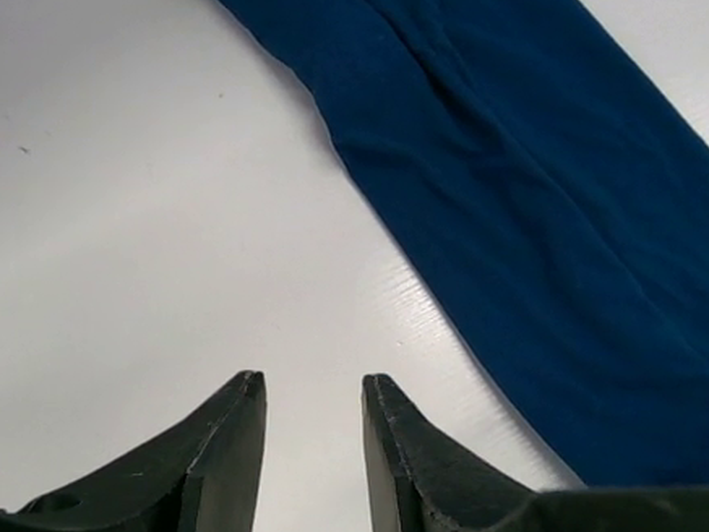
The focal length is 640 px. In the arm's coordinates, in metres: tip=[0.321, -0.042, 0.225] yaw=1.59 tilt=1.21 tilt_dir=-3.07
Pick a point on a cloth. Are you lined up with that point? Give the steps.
Cloth: pixel (597, 258)
Spot straight below the gripper: (381, 462)
Gap right in the image ≈ 0.125 m
Gap up in the image ≈ 0.106 m
Image right, in the arm's axes = (cos(yaw), sin(yaw)) = (cos(1.59), sin(1.59)) = (-0.019, 1.000)
Image up, in the arm's axes = (-sin(yaw), cos(yaw)) = (-1.000, -0.019)
Move = gap right × image right + gap up × image up = 0.125 × (-0.019, 1.000) + 0.106 × (-1.000, -0.019) = (-0.108, 0.123) m
New position = tip + move = (0.321, -0.042) + (-0.108, 0.123) = (0.213, 0.081) m
Distance to move = √((-0.108)² + 0.123²) = 0.164 m
Lined up (within 0.02 m)? 0.164 ≥ 0.02, so no
